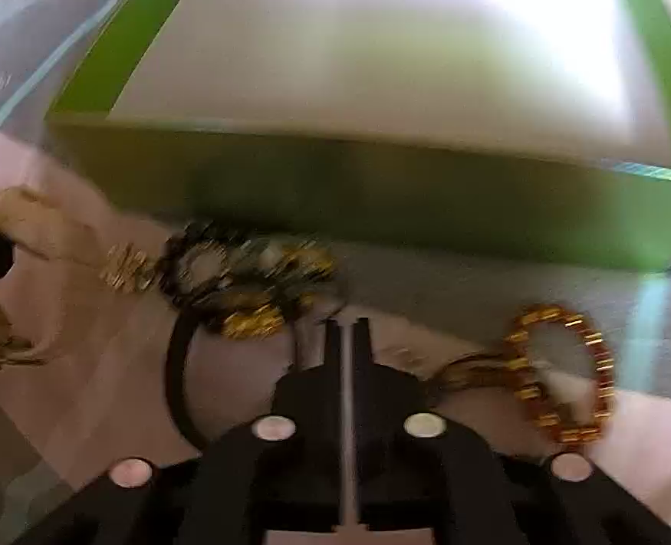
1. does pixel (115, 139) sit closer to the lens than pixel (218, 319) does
yes
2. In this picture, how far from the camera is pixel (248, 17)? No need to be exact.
roughly 28 cm
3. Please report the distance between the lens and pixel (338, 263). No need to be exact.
roughly 20 cm
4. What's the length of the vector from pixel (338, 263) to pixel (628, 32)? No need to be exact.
roughly 21 cm
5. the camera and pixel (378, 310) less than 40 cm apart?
yes
